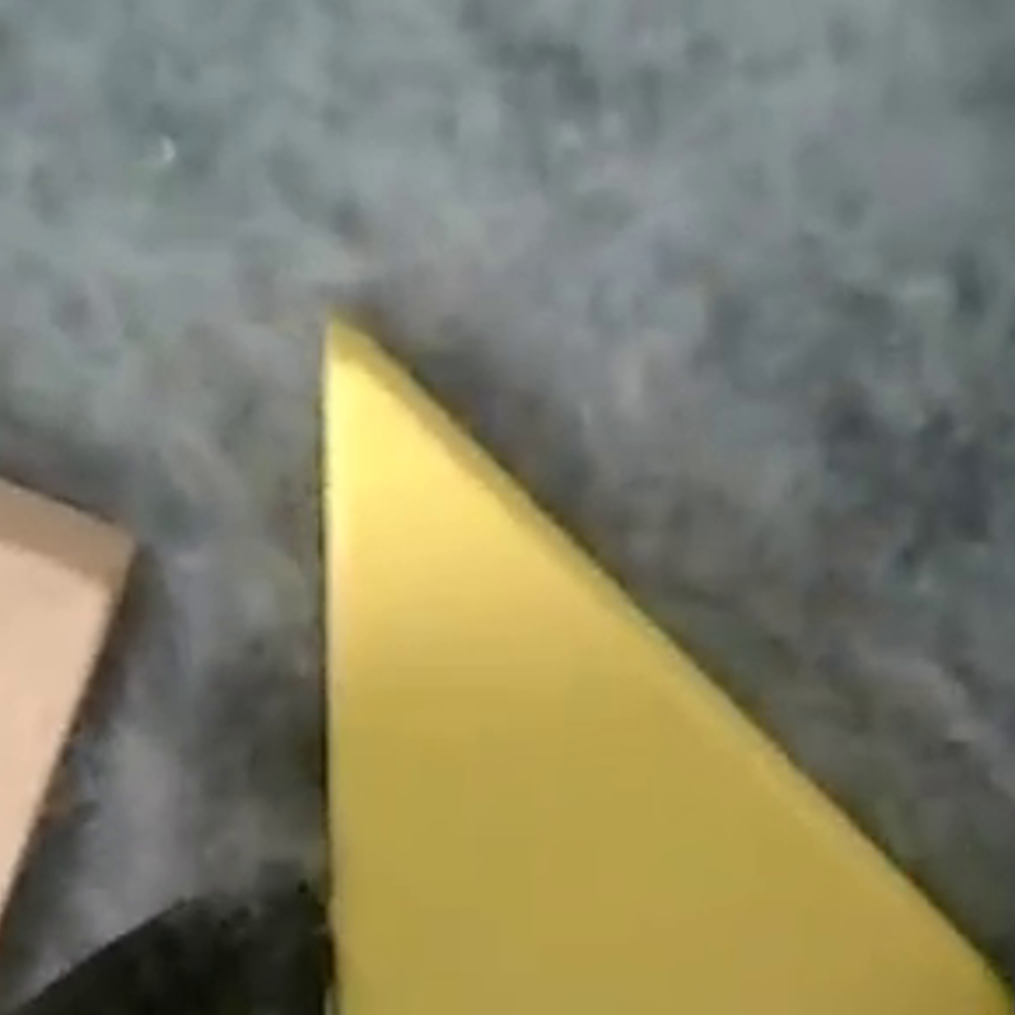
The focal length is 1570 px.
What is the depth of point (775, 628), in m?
0.105
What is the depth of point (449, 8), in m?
0.091
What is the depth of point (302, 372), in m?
0.099
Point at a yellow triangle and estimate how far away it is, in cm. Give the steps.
Position in the image: (649, 995)
Endpoints: (334, 911), (926, 905)
Apparent size = √((926 - 334)² + (911 - 905)²) = 592 px
Actual size ≈ 4.0 cm
Distance from the camera = focal length × actual size / apparent size = 1570 × 4.0 / 592 = 10.6 cm
